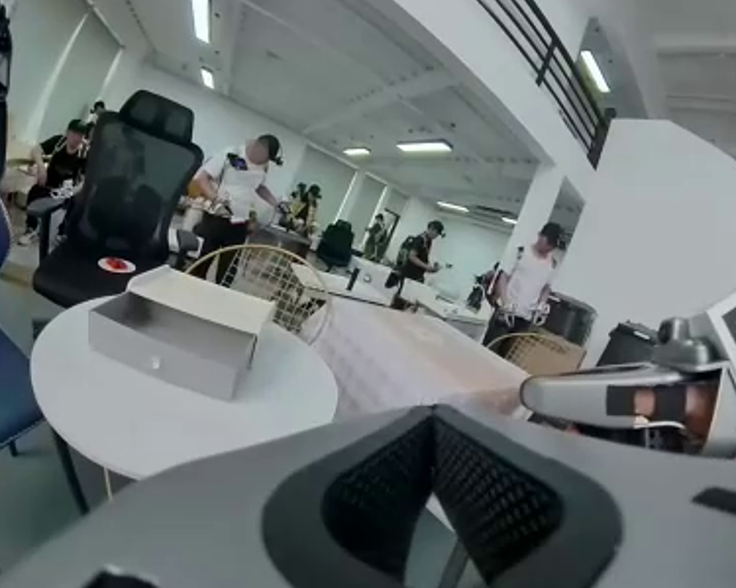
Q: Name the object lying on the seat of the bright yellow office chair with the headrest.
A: The chair is black, not yellow; a small white and red item is on it
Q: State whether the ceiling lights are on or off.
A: On
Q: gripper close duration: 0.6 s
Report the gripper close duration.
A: 0.6 s
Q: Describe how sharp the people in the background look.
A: Somewhat blurry and lacking detail
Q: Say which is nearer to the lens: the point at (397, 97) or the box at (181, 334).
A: The box at (181, 334).
